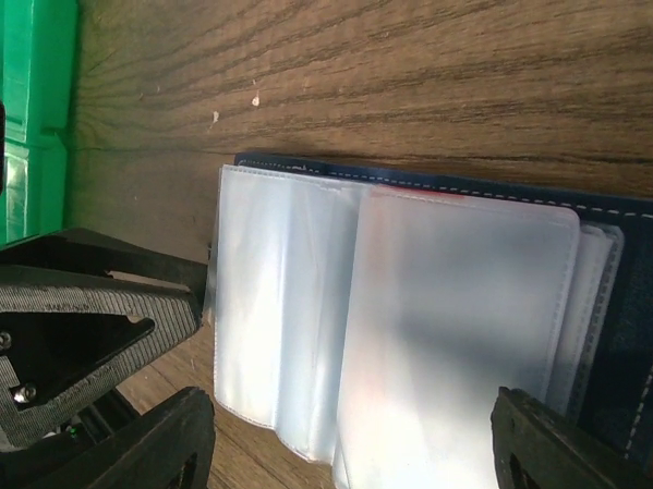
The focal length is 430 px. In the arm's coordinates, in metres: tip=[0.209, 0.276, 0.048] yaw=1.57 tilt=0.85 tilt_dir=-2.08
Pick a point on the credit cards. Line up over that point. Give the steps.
Credit cards: at (452, 199)
Spot straight below the gripper: (417, 388)
Gap right in the picture ~ 0.010 m
Gap up in the picture ~ 0.049 m
Picture right, in the arm's axes = (cos(yaw), sin(yaw)) = (cos(1.57), sin(1.57)) = (0.001, 1.000)
Picture up, in the arm's axes = (-sin(yaw), cos(yaw)) = (-1.000, 0.001)
Move = gap right * picture right + gap up * picture up = 0.010 * (0.001, 1.000) + 0.049 * (-1.000, 0.001) = (-0.049, 0.010) m
Target = tip + move = (0.209, 0.276) + (-0.049, 0.010) = (0.160, 0.286) m
Distance to move = sqrt((-0.049)**2 + 0.010**2) = 0.050 m
Lined up already (within 0.02 m)? 0.050 >= 0.02, so no
